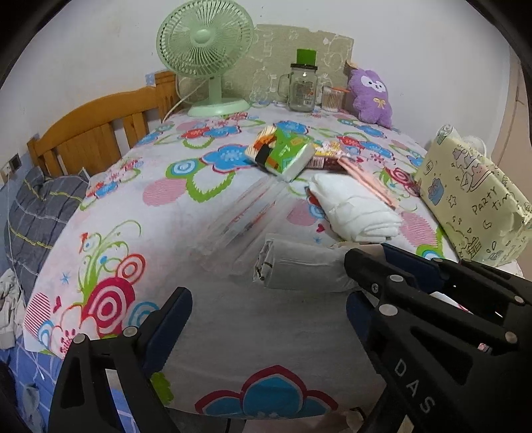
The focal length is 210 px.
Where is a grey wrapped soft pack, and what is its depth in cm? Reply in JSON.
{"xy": [299, 266], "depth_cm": 10.9}
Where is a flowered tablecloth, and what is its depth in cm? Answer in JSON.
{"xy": [232, 326], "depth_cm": 11.4}
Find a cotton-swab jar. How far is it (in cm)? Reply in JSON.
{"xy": [332, 98], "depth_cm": 49.2}
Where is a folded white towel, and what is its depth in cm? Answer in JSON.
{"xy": [355, 208], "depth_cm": 15.3}
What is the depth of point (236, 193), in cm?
20.5
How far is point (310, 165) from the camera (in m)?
0.24
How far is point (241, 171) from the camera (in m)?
0.24
